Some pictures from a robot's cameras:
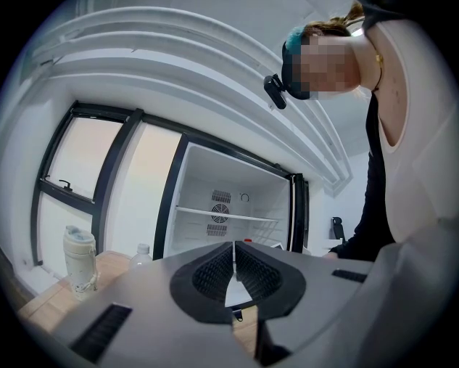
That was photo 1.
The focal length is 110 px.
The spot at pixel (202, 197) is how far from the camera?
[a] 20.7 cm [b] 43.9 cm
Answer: [b]
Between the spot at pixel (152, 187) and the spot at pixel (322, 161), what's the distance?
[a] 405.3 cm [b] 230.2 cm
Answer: [b]
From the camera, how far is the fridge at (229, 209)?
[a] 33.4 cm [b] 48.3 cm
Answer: [b]
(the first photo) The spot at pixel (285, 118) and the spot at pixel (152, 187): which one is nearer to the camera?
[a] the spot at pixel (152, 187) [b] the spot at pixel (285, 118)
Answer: [a]
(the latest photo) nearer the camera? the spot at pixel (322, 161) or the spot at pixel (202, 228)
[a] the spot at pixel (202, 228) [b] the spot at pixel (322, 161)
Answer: [a]
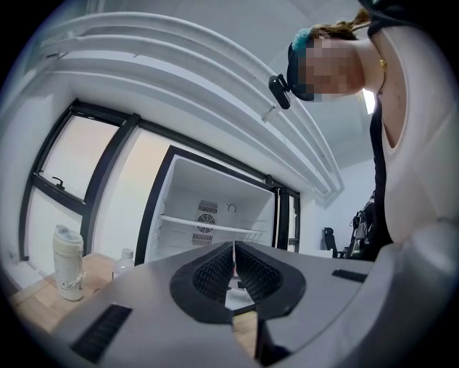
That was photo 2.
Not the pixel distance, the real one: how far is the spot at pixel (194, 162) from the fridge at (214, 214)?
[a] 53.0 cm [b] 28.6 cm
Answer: [b]
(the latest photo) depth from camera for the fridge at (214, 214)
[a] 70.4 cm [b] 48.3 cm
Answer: [b]
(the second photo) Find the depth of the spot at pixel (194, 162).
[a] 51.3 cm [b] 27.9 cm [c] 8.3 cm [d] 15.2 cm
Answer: [b]
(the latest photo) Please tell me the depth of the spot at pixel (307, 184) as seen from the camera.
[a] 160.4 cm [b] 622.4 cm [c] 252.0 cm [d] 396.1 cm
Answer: [a]
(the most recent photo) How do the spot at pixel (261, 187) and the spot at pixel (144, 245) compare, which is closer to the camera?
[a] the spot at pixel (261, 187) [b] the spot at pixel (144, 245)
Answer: [b]
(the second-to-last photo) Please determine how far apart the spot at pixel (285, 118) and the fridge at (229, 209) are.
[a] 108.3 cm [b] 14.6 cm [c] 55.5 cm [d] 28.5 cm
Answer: [a]
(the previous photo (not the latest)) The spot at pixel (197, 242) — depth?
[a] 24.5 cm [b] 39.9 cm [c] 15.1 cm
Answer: [b]
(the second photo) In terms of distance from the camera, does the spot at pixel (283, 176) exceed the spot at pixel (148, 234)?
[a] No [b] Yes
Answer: [b]
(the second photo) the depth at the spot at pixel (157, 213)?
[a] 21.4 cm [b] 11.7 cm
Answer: [a]
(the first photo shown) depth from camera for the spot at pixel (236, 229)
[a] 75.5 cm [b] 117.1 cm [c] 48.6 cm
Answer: [c]
